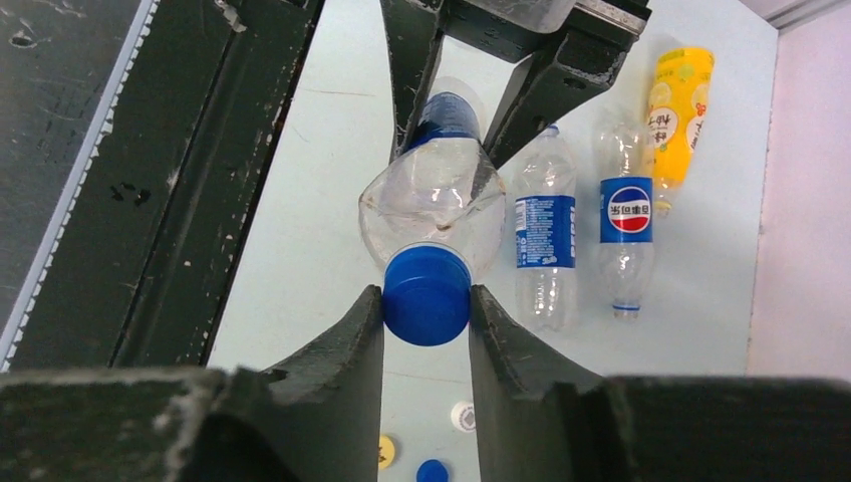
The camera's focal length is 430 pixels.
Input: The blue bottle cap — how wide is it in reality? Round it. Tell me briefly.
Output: I'd say 3 cm.
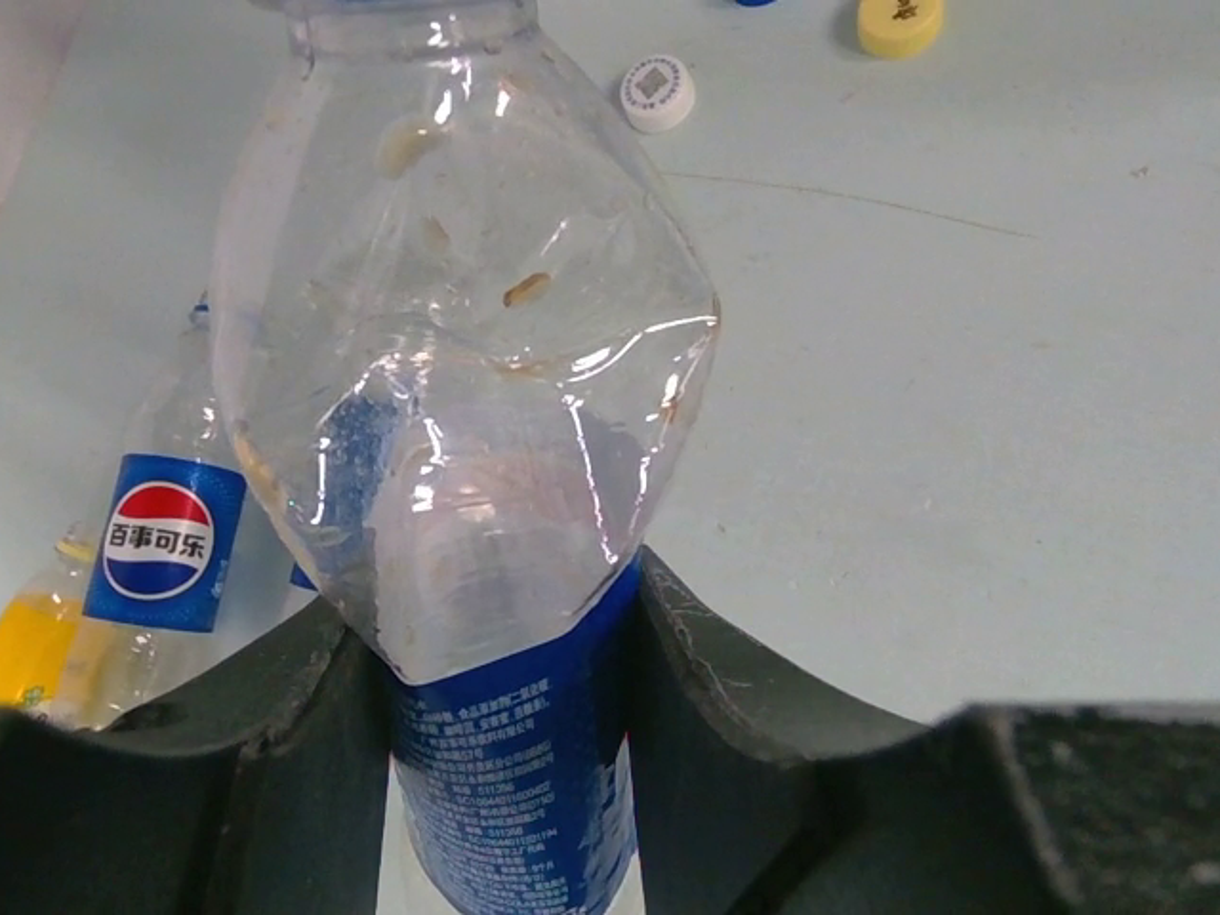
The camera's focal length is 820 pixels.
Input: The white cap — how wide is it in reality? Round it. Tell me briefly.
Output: I'd say 3 cm.
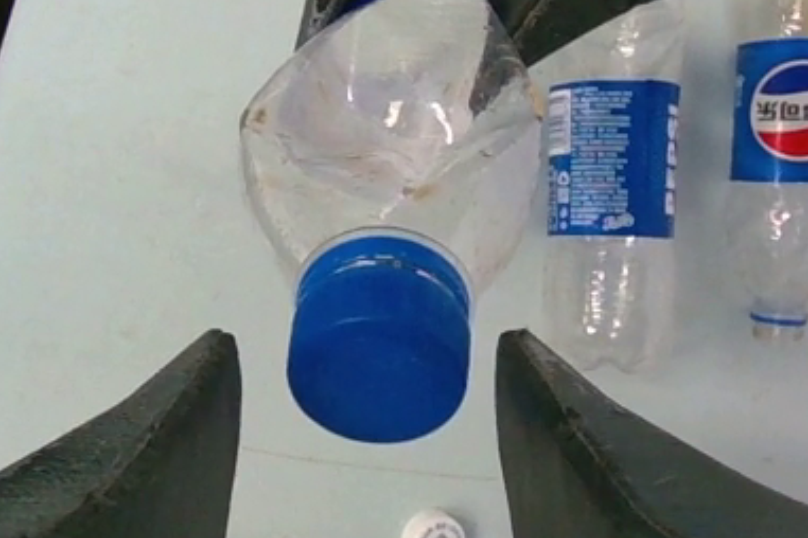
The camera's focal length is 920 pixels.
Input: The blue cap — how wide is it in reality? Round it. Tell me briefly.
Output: I'd say 3 cm.
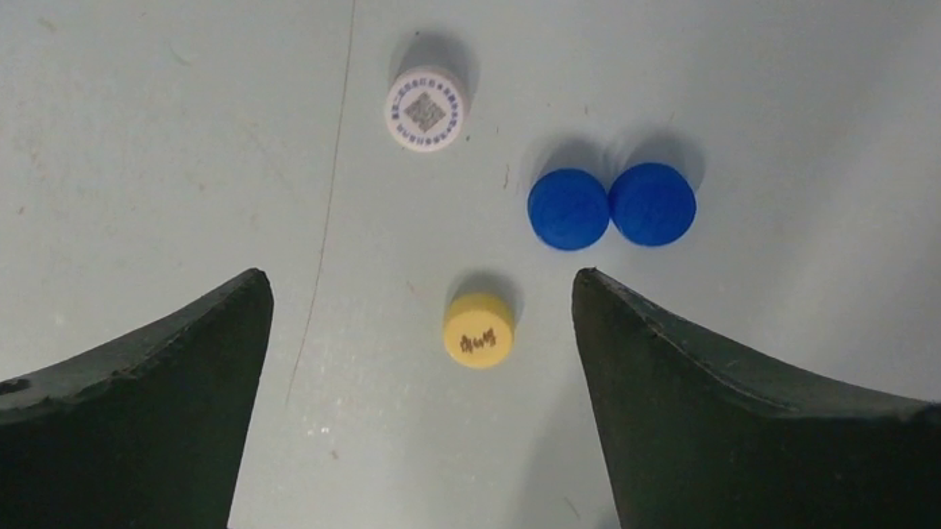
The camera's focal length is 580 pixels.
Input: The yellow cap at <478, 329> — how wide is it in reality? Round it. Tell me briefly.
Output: I'd say 3 cm.
